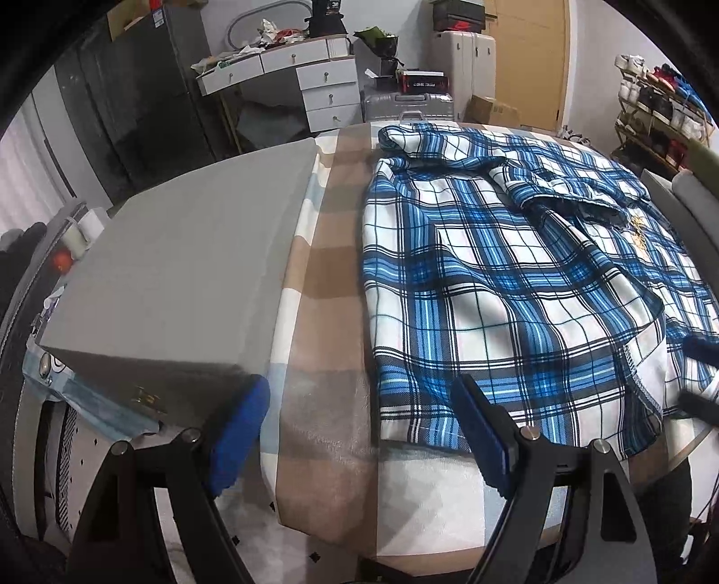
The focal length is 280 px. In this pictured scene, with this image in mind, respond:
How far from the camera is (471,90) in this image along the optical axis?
3.396 feet

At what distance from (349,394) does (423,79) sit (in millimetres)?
1394

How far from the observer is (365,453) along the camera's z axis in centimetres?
14.3

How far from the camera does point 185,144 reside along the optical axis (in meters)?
1.25

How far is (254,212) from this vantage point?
232 millimetres

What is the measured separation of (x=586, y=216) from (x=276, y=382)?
0.38 meters

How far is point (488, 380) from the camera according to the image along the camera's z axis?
6.20 inches

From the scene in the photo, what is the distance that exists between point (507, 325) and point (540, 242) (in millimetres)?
124

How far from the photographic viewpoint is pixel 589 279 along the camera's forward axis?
0.599 feet

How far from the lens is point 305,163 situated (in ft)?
0.94

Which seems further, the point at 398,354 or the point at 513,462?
the point at 398,354

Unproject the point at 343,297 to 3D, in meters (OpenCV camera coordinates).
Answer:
(-0.014, -0.006, 0.208)

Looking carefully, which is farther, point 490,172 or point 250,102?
point 250,102

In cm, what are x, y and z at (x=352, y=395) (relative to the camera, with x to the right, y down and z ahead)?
(-0.6, 5.6, 16.4)

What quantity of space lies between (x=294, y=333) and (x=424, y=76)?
53.61 inches

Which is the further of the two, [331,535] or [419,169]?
[419,169]

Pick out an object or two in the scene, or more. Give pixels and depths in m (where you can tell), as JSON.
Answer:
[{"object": "flat grey box", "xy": [180, 270]}, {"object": "beige-and-white striped cloth", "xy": [328, 315], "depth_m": 0.200}, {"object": "large blue-and-white checked shirt", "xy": [508, 288], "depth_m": 0.197}]

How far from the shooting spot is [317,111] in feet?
4.04
